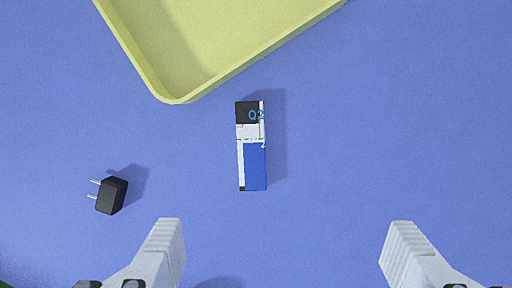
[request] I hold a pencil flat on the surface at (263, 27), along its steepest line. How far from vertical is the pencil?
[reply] ~90 deg
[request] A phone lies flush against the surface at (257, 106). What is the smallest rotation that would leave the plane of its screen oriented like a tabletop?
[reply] ~0 deg
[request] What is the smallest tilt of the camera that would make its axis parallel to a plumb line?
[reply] ~11 deg
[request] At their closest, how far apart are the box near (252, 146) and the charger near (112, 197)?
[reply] ~0.132 m
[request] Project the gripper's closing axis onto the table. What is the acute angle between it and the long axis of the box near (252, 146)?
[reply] ~87 deg
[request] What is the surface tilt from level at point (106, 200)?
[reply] ~0 deg
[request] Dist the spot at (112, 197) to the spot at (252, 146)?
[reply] ~0.166 m
